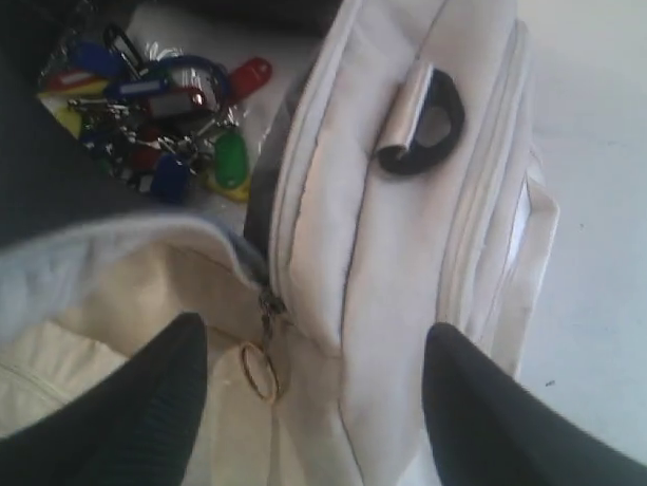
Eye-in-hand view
Query: the surface at column 130, row 41 or the surface at column 544, row 304 nearer to camera
Result: The surface at column 544, row 304.
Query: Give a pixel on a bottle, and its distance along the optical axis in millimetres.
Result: I'd need a view that shows the bottle, and this one doesn't.
Query: How far away does the key tags near column 156, row 115 sit from the point where this was shot? No need to be exact.
Result: 453 mm.
